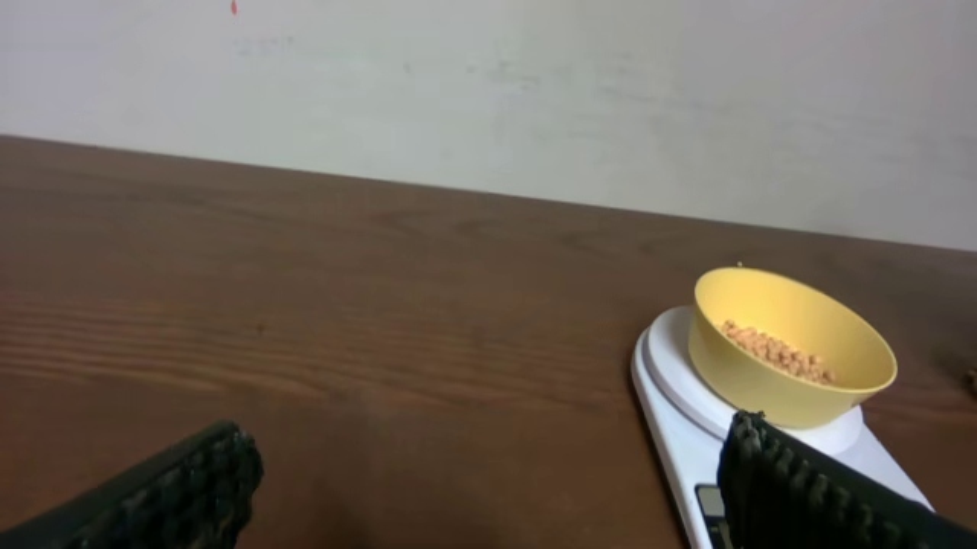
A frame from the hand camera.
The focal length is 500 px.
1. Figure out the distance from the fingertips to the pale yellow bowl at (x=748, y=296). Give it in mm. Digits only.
327
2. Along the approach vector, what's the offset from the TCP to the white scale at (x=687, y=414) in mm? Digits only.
165
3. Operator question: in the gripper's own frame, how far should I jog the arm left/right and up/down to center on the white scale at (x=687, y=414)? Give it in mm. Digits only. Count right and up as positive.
(120, -138)
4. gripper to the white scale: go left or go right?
right
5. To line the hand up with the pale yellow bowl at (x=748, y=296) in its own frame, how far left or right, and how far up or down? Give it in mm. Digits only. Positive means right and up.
(188, -101)
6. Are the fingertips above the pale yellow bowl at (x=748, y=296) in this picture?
no
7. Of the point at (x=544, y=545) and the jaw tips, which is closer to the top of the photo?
the jaw tips
